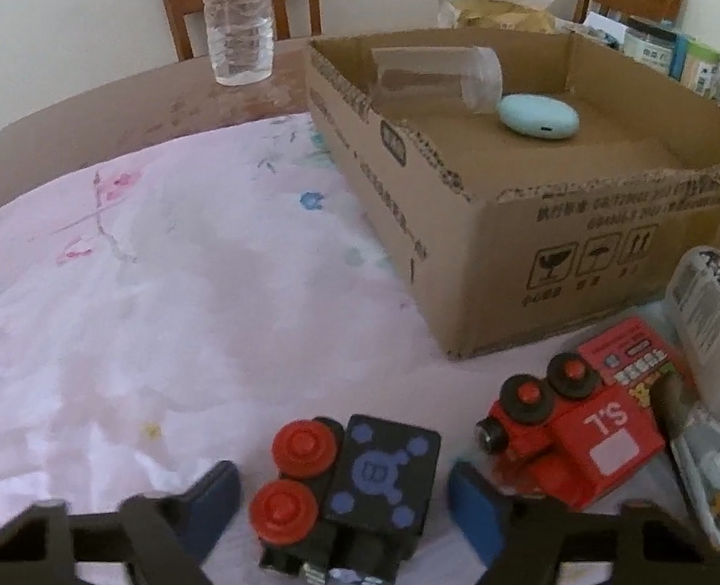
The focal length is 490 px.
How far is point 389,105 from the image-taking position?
0.335 m

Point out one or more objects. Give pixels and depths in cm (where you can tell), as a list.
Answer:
- red toy train (579, 434): 13.7 cm
- water bottle (237, 16)
- open cardboard box (579, 244): 16.7 cm
- clear jar (436, 75)
- teal case (540, 114): 30.5 cm

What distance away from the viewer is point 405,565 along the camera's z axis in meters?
0.133

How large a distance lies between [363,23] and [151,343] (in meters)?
1.283

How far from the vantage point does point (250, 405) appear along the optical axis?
0.572 ft

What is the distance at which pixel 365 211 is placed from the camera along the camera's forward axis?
25.7 centimetres

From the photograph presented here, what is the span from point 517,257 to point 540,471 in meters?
0.071

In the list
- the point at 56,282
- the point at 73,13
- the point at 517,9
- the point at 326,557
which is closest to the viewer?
the point at 326,557

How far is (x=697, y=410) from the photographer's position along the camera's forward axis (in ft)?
0.453

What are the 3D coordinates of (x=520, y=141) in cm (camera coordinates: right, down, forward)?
(11.0, -10.6, 31.2)

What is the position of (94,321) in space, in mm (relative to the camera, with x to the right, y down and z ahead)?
(-127, 11, 209)

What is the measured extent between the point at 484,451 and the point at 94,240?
241mm

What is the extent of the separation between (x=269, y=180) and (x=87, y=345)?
0.499 ft

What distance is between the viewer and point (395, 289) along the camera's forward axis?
0.732 ft

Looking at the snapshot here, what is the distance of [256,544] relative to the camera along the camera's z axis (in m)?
0.136

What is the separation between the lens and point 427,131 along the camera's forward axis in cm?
32.1

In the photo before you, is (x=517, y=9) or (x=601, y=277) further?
(x=517, y=9)

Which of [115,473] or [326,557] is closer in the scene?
[326,557]
